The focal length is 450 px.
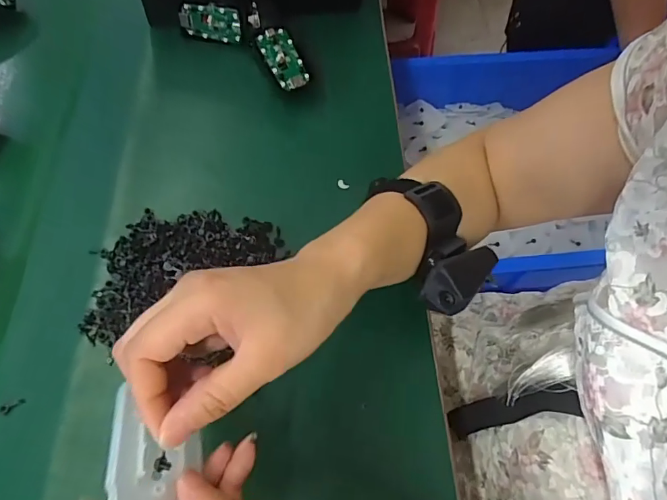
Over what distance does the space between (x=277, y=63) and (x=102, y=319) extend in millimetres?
270

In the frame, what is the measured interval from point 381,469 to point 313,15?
1.462 feet

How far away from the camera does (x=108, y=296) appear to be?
320 mm

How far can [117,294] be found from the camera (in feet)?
1.050

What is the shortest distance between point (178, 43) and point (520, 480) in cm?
48.9

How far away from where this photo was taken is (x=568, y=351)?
324 millimetres

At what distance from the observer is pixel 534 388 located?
326 mm

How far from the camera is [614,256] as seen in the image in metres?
0.242

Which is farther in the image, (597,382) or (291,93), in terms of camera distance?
(291,93)

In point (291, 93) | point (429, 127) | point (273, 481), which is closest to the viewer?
point (273, 481)

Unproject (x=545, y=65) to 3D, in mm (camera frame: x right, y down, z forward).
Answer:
(340, -296, 731)

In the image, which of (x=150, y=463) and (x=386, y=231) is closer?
(x=150, y=463)

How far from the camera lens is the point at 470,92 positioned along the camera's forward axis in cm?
76.8

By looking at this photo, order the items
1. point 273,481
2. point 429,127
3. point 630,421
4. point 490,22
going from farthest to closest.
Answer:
point 490,22 → point 429,127 → point 273,481 → point 630,421

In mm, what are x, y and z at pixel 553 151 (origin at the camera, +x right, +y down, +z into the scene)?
(145, -65, 300)

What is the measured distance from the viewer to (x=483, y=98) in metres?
0.779

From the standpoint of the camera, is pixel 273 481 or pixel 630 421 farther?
pixel 273 481

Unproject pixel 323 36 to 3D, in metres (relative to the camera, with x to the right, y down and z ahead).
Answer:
(-0.010, -0.219, 0.465)

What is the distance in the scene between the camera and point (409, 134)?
0.738m

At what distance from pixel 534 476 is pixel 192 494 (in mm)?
237

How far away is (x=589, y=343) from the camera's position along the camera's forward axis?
9.57 inches

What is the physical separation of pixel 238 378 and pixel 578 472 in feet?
0.775

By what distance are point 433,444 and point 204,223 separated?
231 millimetres
